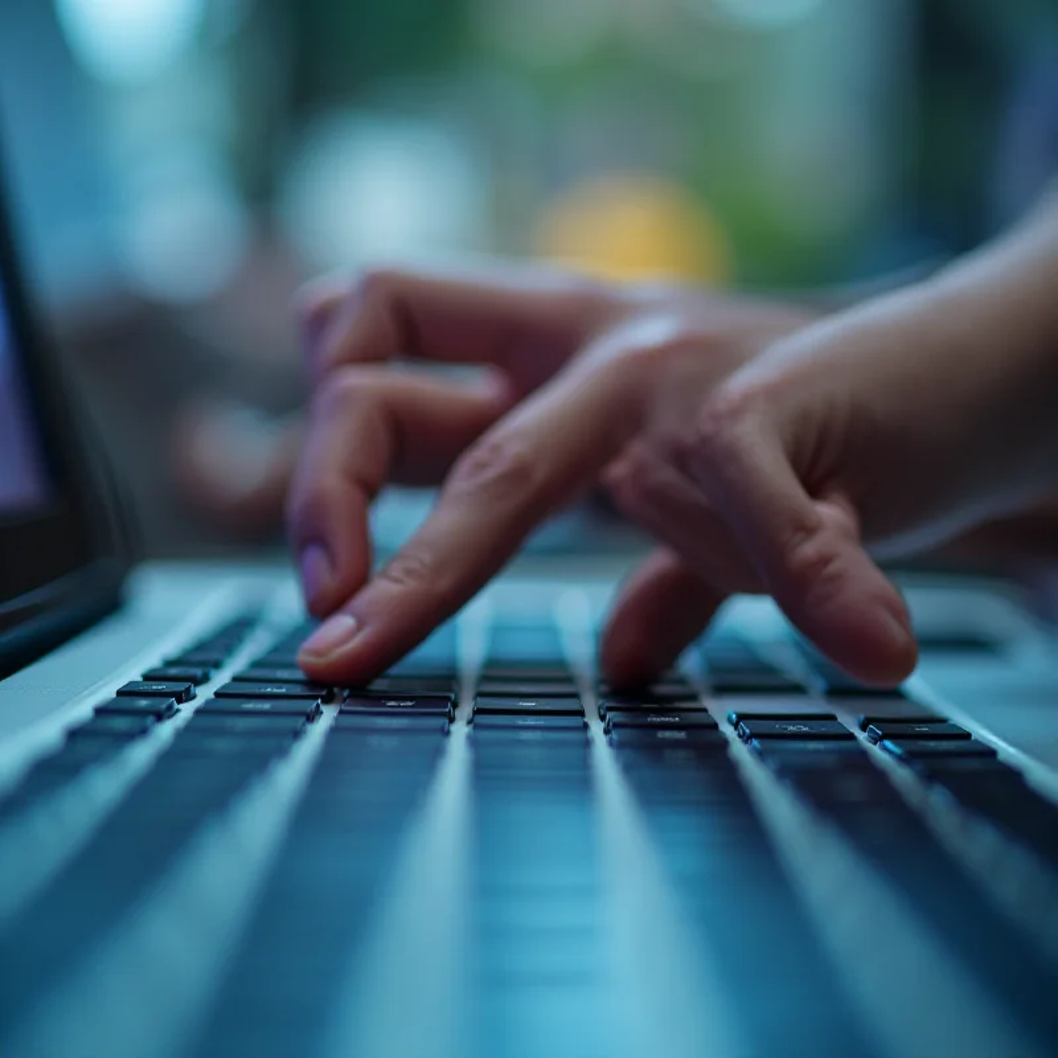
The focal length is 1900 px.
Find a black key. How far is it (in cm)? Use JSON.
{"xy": [258, 708], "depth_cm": 25.2}
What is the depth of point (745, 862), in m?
0.206
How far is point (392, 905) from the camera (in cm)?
19.5
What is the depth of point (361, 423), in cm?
32.7
